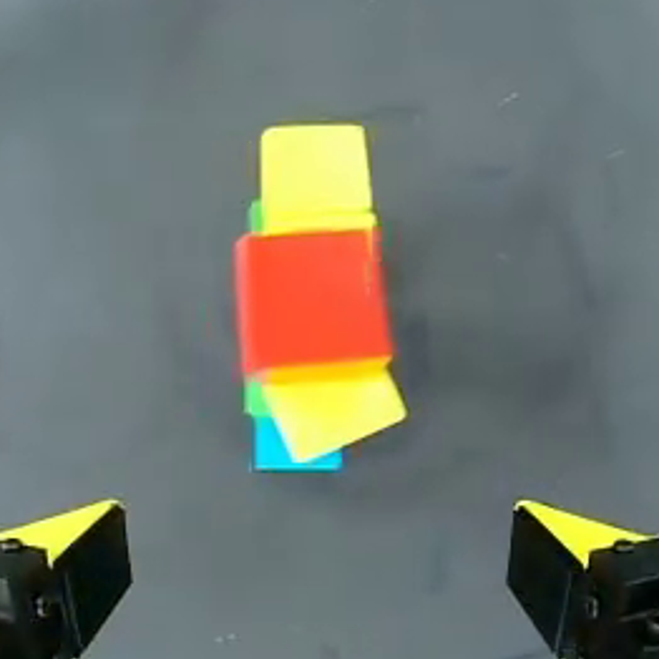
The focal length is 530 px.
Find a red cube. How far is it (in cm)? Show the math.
Pixel: (315, 300)
Edges: (237, 307), (380, 290)
Size in the image = √((380 - 237)² + (307 - 290)²) = 144 px
True size ≈ 3.0 cm
Depth = focal length · true size / size in the image = 530 · 3.0 / 144 = 11.0 cm
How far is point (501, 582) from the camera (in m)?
0.202
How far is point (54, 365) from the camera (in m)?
0.223
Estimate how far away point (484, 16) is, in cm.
27.7
